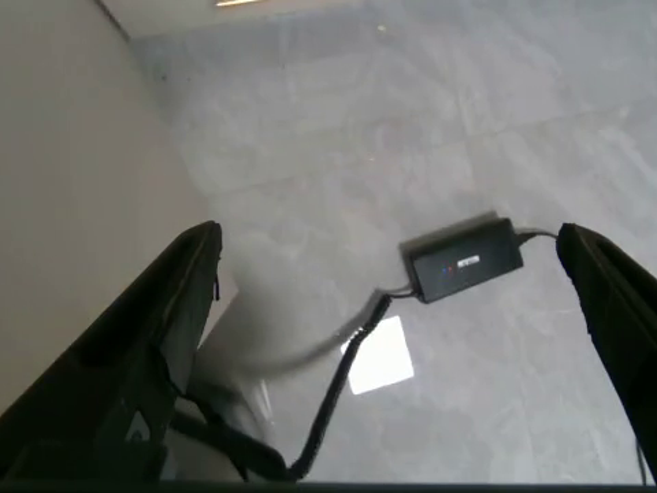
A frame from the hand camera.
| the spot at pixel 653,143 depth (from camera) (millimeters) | 916 |
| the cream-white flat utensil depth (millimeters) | Not in the image |
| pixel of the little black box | 463,258 |
